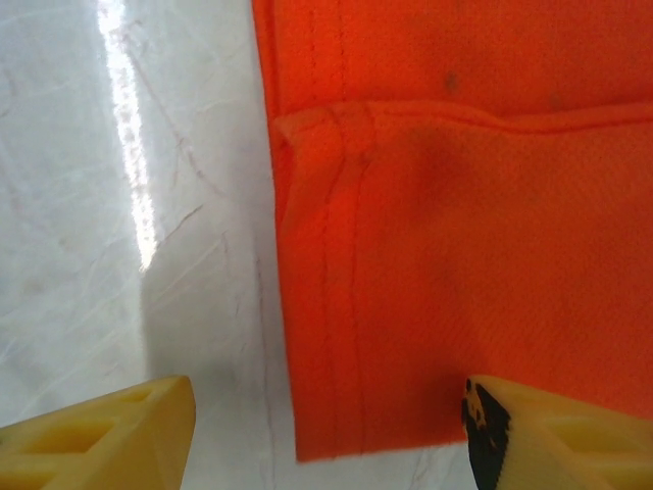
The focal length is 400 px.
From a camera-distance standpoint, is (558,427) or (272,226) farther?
(272,226)

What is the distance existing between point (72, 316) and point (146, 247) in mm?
27

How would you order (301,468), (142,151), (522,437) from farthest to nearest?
(301,468) → (142,151) → (522,437)

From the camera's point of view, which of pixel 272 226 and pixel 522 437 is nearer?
pixel 522 437

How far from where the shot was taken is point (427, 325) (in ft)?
0.33

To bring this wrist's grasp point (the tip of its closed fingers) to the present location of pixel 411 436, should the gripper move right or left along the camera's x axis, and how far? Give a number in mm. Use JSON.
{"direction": "right", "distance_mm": 23}

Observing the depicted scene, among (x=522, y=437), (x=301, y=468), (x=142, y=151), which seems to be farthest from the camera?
(x=301, y=468)

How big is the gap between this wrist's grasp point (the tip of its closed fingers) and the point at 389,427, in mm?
24

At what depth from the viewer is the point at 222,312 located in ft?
0.33

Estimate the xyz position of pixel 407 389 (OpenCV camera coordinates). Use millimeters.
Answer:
(22, 37, 103)

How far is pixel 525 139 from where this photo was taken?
91 millimetres

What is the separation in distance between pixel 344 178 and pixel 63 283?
0.238 ft

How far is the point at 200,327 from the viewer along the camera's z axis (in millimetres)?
102

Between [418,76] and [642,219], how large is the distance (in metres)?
0.07

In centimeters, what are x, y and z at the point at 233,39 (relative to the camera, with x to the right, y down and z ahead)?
(-1.9, -4.4, 8.5)

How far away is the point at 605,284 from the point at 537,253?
0.02 metres

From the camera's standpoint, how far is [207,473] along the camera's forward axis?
114mm

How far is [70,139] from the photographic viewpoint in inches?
3.48

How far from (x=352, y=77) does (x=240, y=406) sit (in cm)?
8.8

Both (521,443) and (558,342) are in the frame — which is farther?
(558,342)

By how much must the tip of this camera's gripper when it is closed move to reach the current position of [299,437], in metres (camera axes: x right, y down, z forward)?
(-0.007, 0.014, 0.010)

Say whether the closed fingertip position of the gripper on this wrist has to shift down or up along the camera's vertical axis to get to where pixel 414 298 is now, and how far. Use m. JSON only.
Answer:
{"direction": "up", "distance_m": 0.022}

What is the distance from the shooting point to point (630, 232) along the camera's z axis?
0.10m

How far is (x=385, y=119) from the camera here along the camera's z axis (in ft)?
0.28

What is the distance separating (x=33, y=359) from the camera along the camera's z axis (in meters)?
0.10

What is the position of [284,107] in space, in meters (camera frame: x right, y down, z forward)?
(-0.008, -0.030, 0.087)

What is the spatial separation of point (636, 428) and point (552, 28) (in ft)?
0.26
